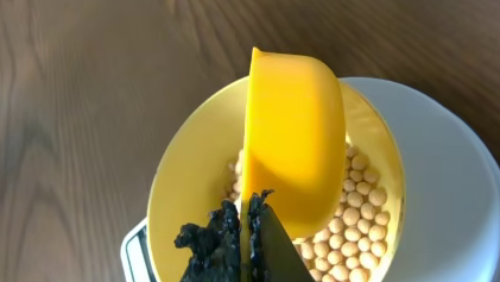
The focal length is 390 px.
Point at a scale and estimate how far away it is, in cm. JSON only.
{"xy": [447, 280], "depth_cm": 15.4}
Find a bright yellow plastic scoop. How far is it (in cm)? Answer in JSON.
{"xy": [295, 145], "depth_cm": 10.6}
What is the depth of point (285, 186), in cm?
10.6
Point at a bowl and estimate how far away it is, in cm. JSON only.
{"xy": [194, 177], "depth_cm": 21.0}
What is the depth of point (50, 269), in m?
0.321
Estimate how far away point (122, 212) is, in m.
0.311
